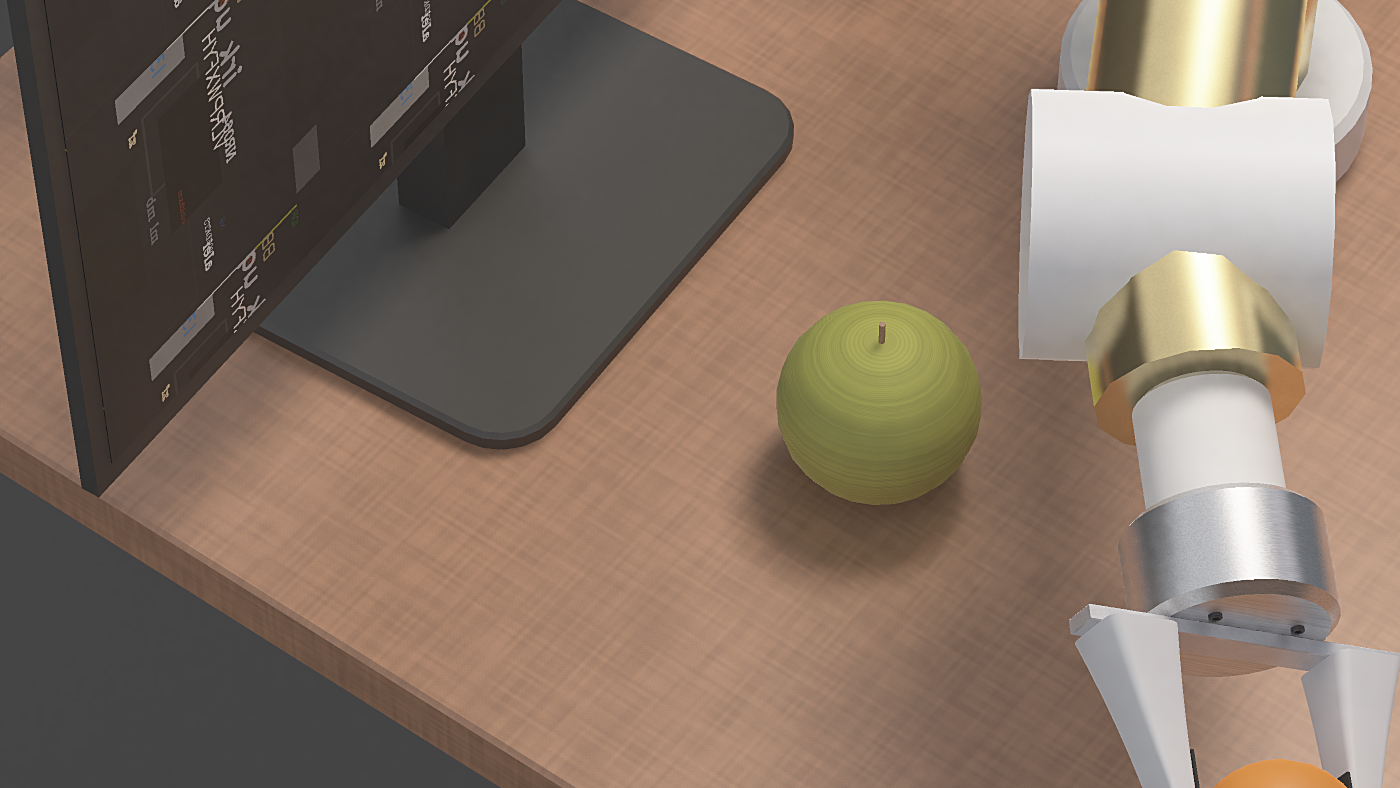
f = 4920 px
estimated depth of the surface at (82,273)	1.73 m
more distant of the surface at (1,46) / the surface at (242,241)	the surface at (1,46)
more distant: the surface at (710,187) or the surface at (267,695)	the surface at (267,695)
